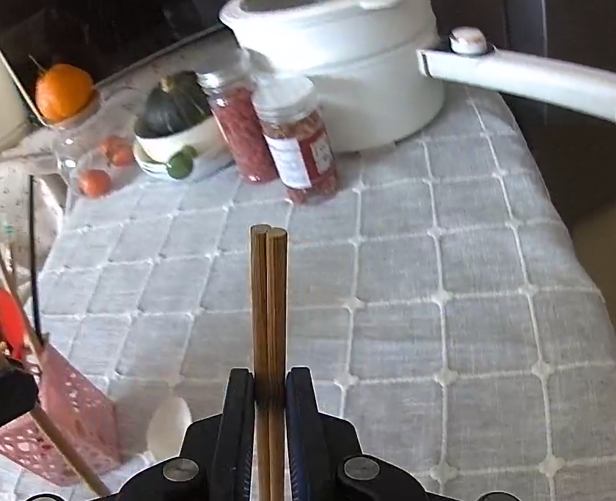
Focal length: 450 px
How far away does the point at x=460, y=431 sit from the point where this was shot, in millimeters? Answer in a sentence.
It's about 269 millimetres away.

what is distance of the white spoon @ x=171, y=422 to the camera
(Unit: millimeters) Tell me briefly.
329 millimetres from the camera.

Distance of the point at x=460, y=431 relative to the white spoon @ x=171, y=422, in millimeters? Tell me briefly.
About 219 millimetres.

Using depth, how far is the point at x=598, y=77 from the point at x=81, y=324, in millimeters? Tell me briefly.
Somewhere around 556 millimetres.

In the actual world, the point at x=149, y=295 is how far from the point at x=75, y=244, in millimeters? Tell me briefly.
approx 181 millimetres

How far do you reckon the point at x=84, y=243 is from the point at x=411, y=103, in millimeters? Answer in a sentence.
I get 427 millimetres.

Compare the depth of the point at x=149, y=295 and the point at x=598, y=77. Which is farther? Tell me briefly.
The point at x=149, y=295.

